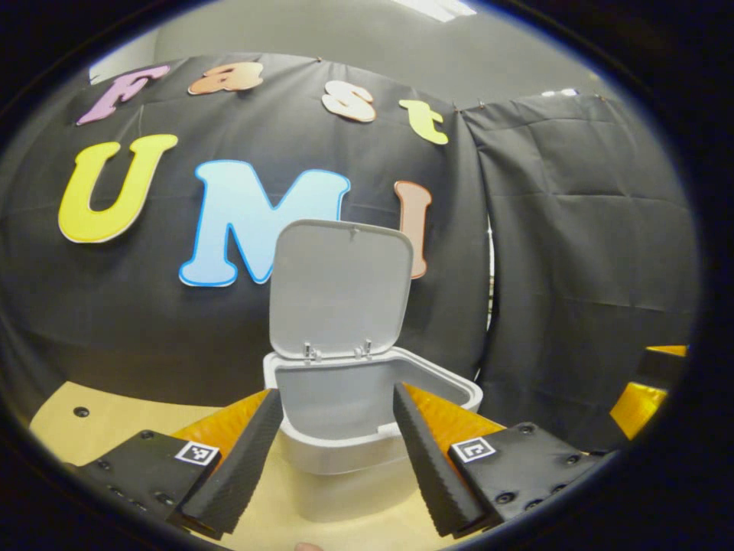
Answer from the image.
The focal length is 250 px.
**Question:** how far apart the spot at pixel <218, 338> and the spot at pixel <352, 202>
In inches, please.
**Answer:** ~21.5 in

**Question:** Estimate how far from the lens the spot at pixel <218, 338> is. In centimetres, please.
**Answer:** ~47.1 cm

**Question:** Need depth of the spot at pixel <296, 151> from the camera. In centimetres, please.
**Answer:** ~55.5 cm

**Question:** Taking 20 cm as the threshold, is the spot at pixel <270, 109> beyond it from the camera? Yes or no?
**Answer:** Yes

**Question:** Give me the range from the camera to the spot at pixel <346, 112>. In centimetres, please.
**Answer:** ~65.0 cm

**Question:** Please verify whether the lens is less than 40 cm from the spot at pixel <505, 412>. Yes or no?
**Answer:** No

